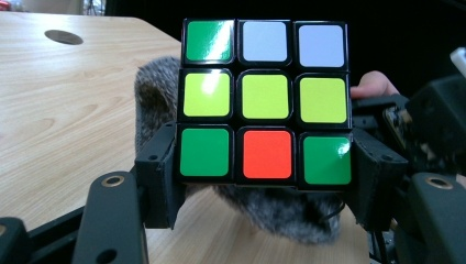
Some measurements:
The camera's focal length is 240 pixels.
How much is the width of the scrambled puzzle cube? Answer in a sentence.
The real width of the scrambled puzzle cube is roughly 6.1 cm.

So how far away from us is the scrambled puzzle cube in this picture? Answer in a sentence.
From the viewpoint of this photo, the scrambled puzzle cube is 8.4 cm away.

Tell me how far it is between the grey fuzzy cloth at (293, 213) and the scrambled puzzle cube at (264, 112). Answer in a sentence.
The real-world distance between the grey fuzzy cloth at (293, 213) and the scrambled puzzle cube at (264, 112) is approximately 9.8 cm.

